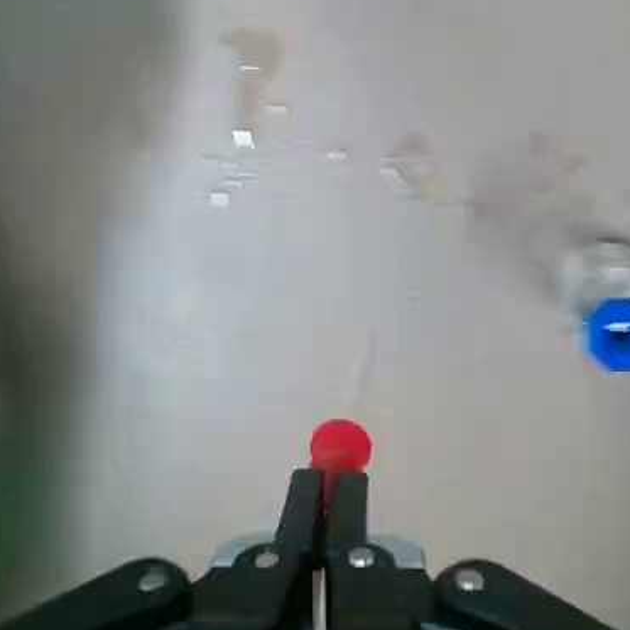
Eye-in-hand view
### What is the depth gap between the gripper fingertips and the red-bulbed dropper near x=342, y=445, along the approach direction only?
1.6 cm.

